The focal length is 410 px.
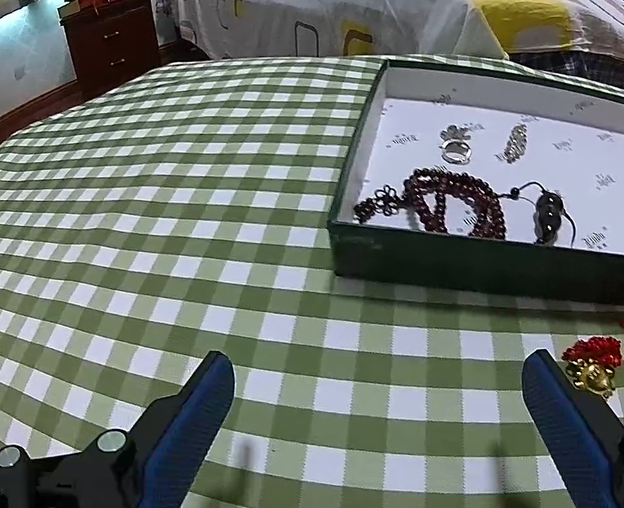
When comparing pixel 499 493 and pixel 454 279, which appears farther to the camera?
pixel 454 279

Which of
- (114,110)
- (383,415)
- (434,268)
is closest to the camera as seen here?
(383,415)

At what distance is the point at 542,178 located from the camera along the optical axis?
23.7cm

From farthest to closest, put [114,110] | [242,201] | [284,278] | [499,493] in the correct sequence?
1. [114,110]
2. [242,201]
3. [284,278]
4. [499,493]

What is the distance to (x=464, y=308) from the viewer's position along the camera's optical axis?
175 mm

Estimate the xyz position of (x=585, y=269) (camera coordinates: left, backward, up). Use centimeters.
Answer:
(-11.9, -15.0, -0.7)

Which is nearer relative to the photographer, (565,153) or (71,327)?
(71,327)

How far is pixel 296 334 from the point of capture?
176mm

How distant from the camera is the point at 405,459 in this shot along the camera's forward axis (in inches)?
5.18

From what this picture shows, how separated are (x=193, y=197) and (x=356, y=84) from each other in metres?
0.20

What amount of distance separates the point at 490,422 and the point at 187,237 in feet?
0.59

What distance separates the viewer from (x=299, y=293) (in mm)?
191

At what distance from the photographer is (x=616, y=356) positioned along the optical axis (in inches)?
5.30

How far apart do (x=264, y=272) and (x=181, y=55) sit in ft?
7.28

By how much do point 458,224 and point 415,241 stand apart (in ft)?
0.20

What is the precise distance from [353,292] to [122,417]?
12.1 centimetres

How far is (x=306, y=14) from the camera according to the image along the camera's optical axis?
0.71 meters

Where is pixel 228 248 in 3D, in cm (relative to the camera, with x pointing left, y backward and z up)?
(4.5, -21.7, 0.3)

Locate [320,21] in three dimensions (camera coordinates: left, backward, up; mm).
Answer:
(-2, -678, 433)

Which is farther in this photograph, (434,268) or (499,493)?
(434,268)

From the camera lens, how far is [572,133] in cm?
27.6

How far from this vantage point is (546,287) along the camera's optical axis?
16.6 centimetres

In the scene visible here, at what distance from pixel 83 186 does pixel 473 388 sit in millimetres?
297
